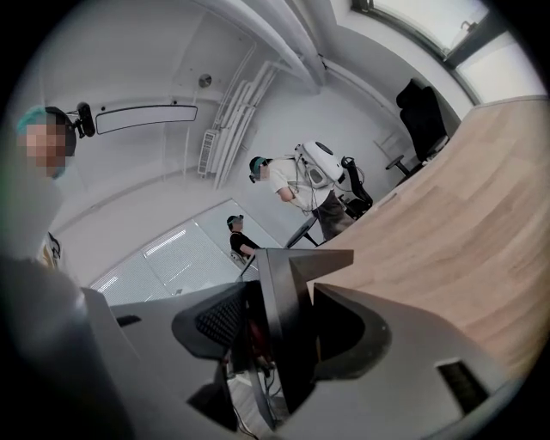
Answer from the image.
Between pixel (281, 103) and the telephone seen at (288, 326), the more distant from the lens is pixel (281, 103).
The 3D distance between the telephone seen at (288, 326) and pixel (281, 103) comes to 2.65 m.
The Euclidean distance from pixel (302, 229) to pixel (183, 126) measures 2.59 m.
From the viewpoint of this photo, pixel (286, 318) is 0.07 m away.
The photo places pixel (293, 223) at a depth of 2.62 m.
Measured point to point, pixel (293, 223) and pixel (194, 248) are 1.88 m apart.
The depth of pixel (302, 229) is 1.84 m.
